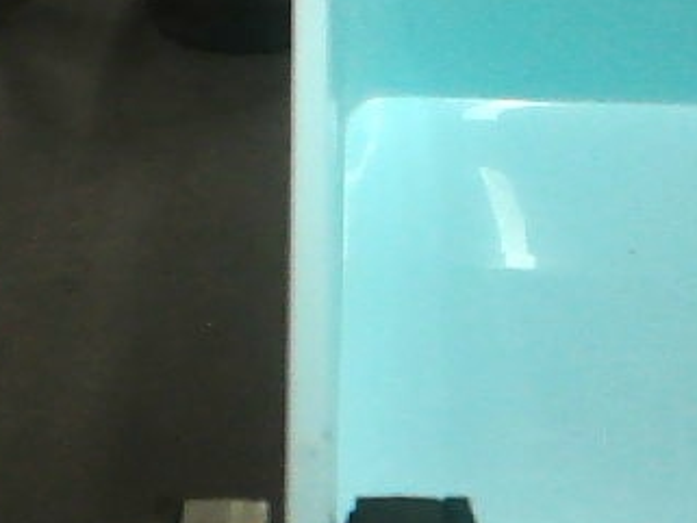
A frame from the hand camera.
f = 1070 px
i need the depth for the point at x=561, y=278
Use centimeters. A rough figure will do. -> about 23 centimeters
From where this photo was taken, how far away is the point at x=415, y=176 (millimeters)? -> about 234 millimeters
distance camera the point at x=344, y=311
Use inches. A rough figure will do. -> about 9 inches
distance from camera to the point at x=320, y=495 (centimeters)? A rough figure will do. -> about 9 centimeters
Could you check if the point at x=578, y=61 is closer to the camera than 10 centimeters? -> no
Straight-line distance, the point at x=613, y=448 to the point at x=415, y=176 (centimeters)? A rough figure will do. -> about 7 centimeters
